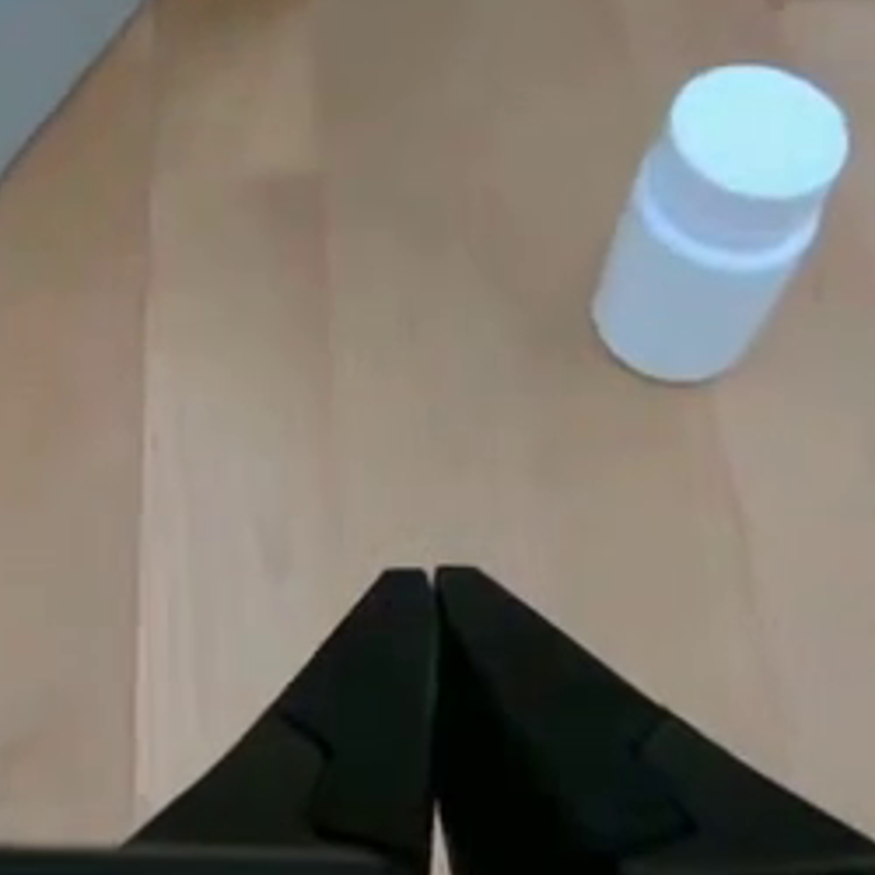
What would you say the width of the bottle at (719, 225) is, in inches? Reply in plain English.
Width-wise, the bottle at (719, 225) comes in at 1.5 inches.
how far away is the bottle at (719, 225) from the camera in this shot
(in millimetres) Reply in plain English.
From where the picture was taken, the bottle at (719, 225) is about 231 millimetres away.
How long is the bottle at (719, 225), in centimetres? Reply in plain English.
The real-world length of the bottle at (719, 225) comes to approximately 7.5 centimetres.
